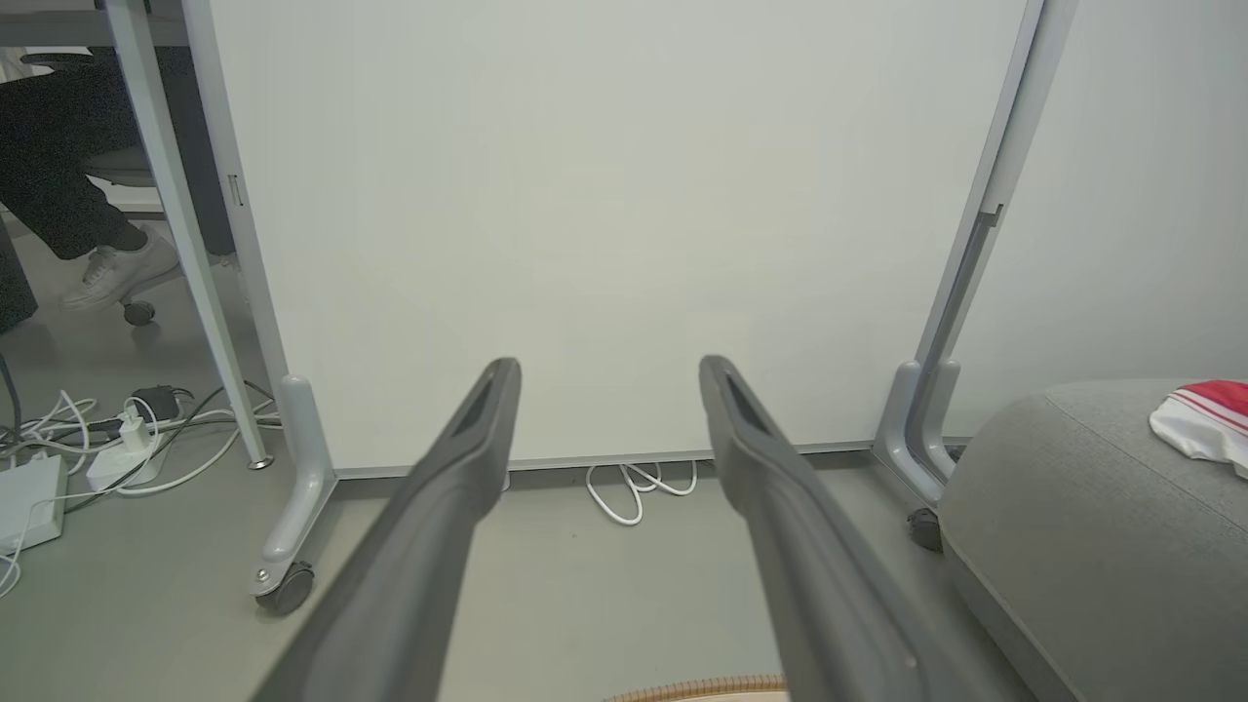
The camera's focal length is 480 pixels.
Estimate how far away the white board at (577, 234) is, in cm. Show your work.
True span ≈ 96.4 cm
Edge pixels: (257, 234), (953, 234)
Span in the image = 953 − 257 = 696 px
Distance = focal length × true span ÷ span in the image = 480 × 96.4 ÷ 696 = 66.5 cm
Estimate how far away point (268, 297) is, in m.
0.62
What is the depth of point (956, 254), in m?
0.73
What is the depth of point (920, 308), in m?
0.77
